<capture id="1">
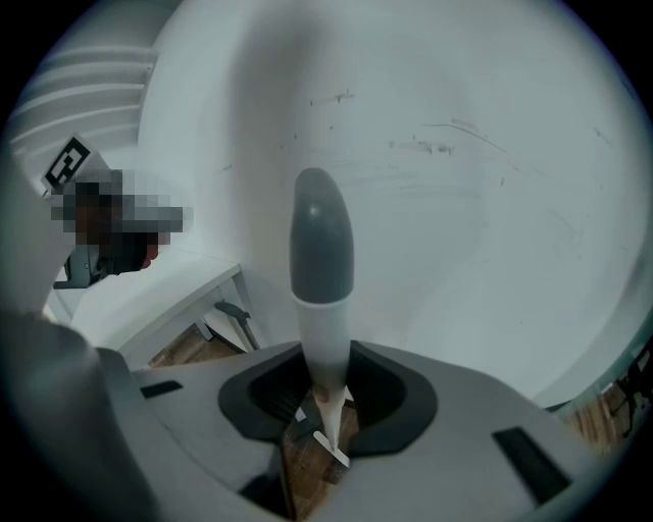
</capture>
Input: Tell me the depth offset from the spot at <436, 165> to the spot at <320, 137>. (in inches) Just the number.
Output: 1.5
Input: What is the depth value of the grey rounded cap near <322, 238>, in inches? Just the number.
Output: 2.2
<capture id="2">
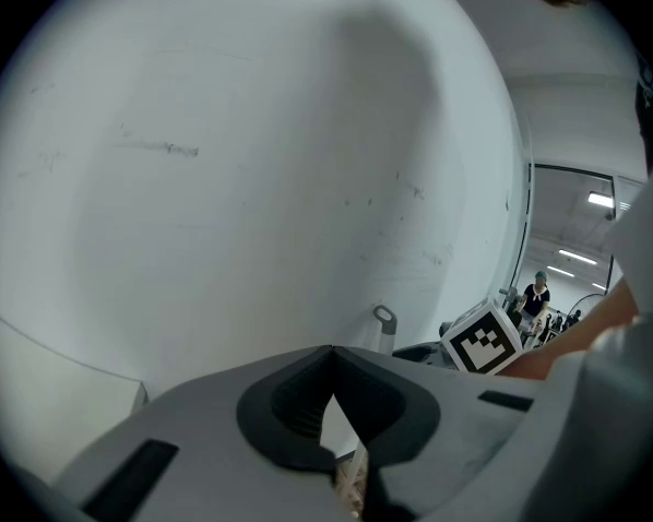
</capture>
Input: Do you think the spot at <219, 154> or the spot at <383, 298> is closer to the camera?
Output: spot at <219, 154>
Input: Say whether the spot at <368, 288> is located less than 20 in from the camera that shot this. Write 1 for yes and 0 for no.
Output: 1
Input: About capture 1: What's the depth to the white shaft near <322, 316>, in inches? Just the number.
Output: 2.6
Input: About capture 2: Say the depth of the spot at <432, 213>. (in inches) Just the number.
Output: 9.4
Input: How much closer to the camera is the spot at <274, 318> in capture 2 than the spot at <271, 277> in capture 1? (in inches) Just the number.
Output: 8.1
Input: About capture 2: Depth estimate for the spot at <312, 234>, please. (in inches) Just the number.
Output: 6.3
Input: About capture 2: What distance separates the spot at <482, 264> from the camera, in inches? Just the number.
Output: 18.1
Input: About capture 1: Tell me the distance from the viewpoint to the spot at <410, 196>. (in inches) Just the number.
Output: 7.4
